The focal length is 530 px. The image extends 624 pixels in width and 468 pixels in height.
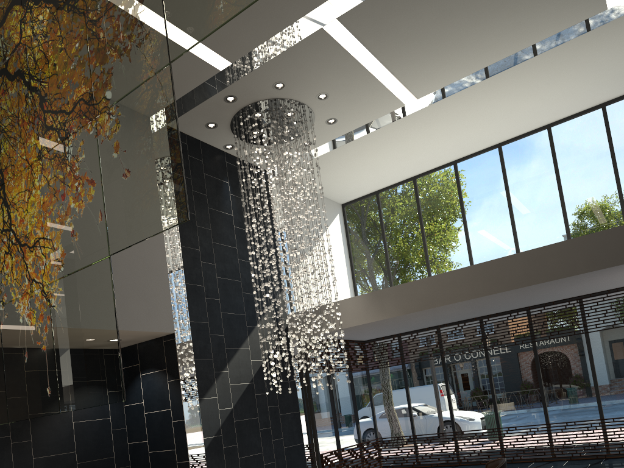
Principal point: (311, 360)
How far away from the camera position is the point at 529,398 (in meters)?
9.58

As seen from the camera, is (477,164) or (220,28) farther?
(477,164)

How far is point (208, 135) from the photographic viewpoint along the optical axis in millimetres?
8205

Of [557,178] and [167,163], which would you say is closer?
[167,163]

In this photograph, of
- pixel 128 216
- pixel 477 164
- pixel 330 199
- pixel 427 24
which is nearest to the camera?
pixel 128 216

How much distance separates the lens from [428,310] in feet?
27.5

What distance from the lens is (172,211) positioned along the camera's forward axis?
6.00 ft

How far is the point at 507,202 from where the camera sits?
9760 millimetres

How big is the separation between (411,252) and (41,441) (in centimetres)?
764

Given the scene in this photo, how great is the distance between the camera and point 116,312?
79.4 inches

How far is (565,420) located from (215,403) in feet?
20.0

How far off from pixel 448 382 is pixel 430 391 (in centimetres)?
43

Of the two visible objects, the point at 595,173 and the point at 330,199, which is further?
the point at 330,199

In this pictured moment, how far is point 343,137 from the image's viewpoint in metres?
8.84

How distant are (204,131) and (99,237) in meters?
6.78

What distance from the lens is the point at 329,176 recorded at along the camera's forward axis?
1028cm

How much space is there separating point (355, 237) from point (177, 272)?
5.28m

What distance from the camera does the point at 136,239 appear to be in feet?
6.36

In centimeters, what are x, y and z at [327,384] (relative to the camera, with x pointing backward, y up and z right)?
(-777, -36, 23)

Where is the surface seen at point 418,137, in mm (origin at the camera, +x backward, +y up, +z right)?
(-9197, 3900, 1872)

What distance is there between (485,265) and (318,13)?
3.97m

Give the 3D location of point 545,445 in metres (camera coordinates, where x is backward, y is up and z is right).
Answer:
(-9.37, -1.52, 4.15)

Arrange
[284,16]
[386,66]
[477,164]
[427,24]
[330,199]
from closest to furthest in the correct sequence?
[284,16]
[427,24]
[386,66]
[477,164]
[330,199]
